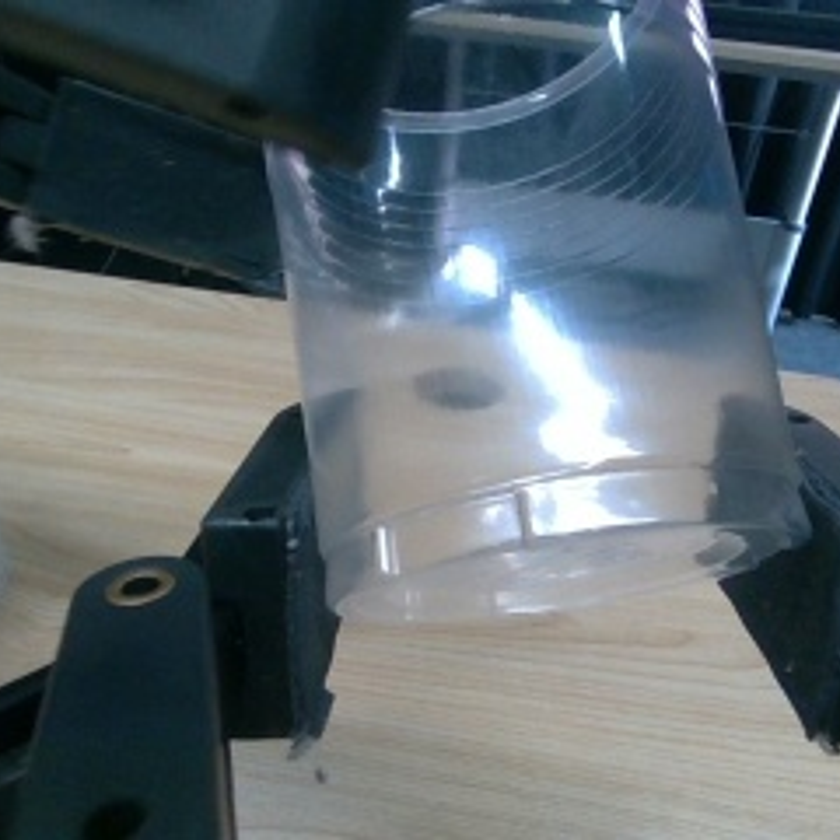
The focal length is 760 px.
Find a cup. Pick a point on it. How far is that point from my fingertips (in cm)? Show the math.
Where the fingertips would meet: at (520, 463), depth ≈ 11.2 cm
Cup: at (544, 404), depth ≈ 7.0 cm
Ahead = object depth - fingertip depth = 7.0 - 11.2 = -4.2 cm
Right of the fingertips ≈ -0.1 cm
Down from the fingertips ≈ -0.8 cm
Straight-line distance = sqrt(ahead^2 + right^2 + down^2) = sqrt((-4.2)^2 + (-0.1)^2 + (-0.8)^2) = 4.3 cm
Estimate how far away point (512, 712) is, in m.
0.246
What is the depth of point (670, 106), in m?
0.075
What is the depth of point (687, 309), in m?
0.073
